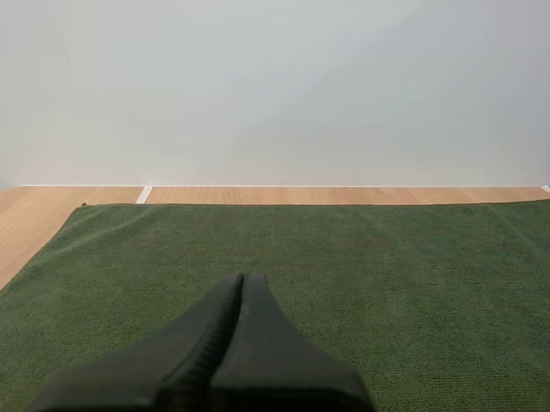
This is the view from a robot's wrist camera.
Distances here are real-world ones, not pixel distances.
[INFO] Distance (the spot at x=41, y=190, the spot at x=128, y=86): 19.9 cm
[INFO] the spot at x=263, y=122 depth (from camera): 44.8 cm
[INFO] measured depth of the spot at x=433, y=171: 50.1 cm
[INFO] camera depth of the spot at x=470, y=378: 24.1 cm
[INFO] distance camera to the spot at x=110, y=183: 48.0 cm
